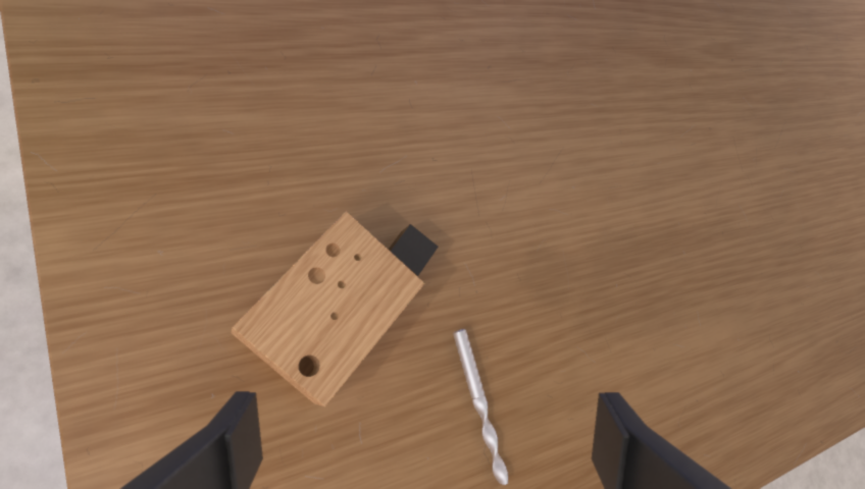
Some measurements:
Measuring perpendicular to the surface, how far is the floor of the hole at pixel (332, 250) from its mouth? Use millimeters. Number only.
5
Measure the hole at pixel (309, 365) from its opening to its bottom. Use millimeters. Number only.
24
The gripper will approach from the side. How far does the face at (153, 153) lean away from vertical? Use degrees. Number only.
90
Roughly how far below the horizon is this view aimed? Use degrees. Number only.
64
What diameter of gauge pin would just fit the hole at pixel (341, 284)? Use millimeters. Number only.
5
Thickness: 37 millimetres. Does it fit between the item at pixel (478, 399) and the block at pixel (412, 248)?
Yes.
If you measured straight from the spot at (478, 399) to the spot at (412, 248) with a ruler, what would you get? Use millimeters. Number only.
127
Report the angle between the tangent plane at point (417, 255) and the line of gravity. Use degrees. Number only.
90
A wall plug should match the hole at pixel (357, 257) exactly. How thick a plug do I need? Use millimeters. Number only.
5
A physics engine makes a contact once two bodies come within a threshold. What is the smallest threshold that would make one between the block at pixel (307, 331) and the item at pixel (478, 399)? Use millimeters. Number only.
49
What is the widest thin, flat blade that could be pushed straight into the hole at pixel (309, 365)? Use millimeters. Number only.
13
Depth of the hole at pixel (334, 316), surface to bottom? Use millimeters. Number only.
3
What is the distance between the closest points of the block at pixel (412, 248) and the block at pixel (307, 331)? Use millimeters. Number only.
6
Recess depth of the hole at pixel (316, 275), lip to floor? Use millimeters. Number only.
5
